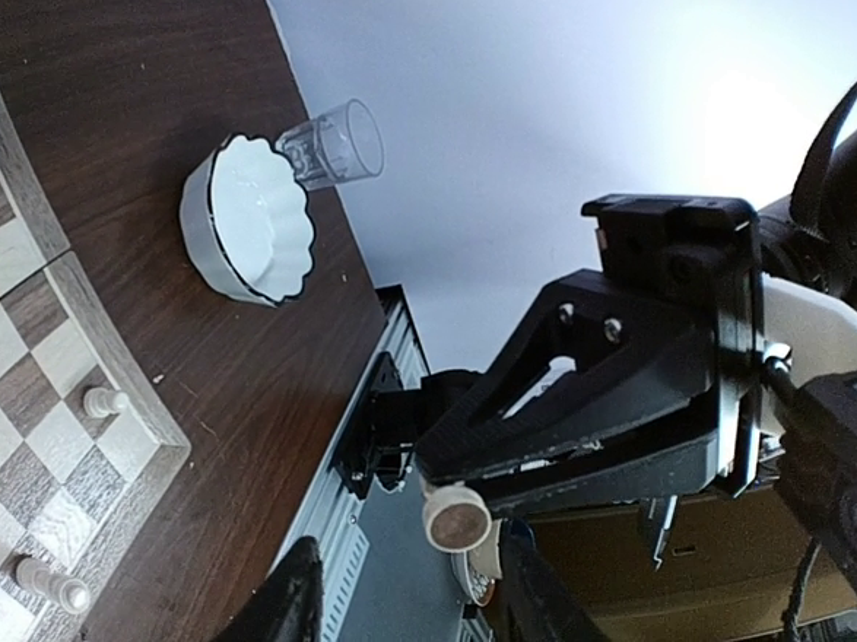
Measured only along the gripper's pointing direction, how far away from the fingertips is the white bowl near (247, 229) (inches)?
about 12.9 inches
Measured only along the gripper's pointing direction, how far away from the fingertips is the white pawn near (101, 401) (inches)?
about 4.2 inches
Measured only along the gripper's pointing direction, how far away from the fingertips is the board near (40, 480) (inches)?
about 2.5 inches
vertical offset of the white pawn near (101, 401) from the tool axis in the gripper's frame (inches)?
1.7 inches down
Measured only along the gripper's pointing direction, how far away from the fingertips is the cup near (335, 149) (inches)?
about 16.0 inches
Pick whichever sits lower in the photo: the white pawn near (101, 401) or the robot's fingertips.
the robot's fingertips
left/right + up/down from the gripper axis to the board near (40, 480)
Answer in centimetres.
17.6 centimetres to the left, then 6.2 centimetres down
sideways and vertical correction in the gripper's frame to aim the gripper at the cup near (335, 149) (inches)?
3.0 inches to the left, then 1.5 inches up
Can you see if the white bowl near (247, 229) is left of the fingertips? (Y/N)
Y
